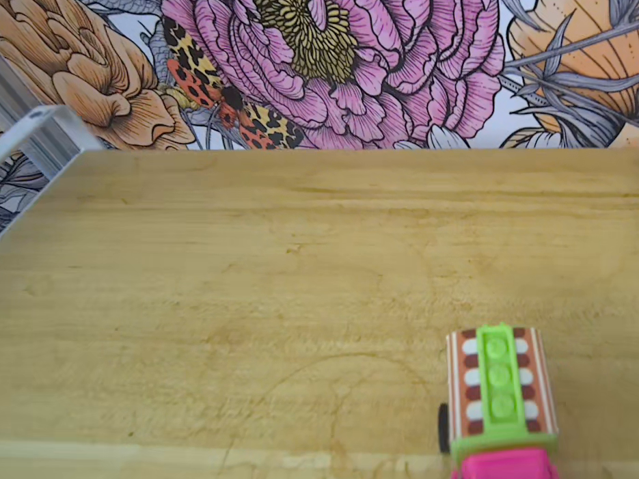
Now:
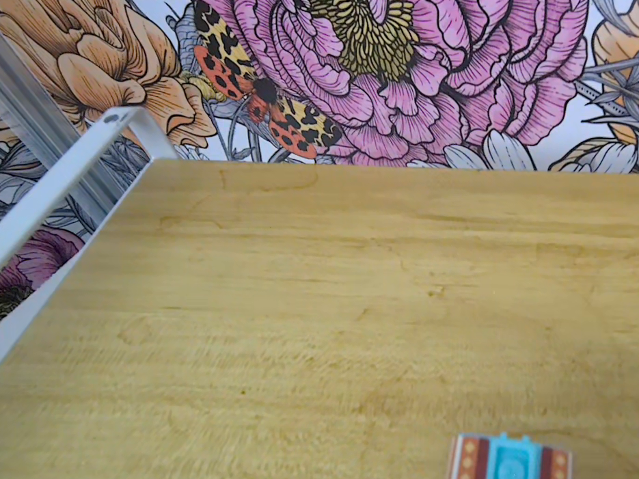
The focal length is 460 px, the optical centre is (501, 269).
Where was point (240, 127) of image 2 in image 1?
[214, 133]
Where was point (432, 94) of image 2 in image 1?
[376, 94]
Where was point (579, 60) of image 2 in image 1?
[499, 55]
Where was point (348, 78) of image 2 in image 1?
[302, 83]
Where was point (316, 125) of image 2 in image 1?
[280, 128]
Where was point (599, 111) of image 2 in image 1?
[523, 102]
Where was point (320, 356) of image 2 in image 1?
[185, 301]
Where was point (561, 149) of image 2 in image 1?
[496, 141]
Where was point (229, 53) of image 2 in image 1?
[198, 64]
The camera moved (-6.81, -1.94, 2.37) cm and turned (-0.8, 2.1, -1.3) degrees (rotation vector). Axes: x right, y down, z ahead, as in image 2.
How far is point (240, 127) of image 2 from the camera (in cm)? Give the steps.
Match in image 1: (214, 133)
Lens distortion: small, but non-square pixels can throw off triangulation
Estimated depth ≈ 50.1 cm
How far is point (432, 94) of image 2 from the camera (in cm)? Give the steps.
Match in image 1: (376, 94)
Lens distortion: small, but non-square pixels can throw off triangulation
Estimated depth ≈ 39.3 cm
